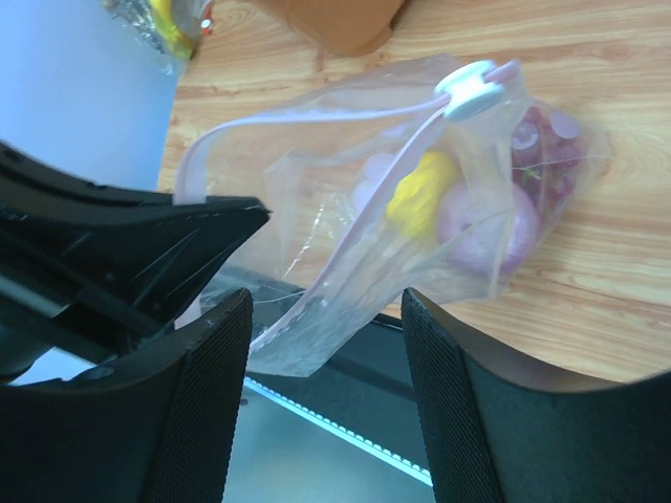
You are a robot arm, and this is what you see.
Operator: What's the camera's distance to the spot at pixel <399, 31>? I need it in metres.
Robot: About 0.45 metres
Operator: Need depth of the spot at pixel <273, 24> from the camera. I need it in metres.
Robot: About 0.57 metres
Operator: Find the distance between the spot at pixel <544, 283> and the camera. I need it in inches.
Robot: About 13 inches
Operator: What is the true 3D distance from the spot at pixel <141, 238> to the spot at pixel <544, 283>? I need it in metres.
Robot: About 0.31 metres
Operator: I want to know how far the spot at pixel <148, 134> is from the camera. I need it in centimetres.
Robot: About 73 centimetres
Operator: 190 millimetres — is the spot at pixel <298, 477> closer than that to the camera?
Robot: No
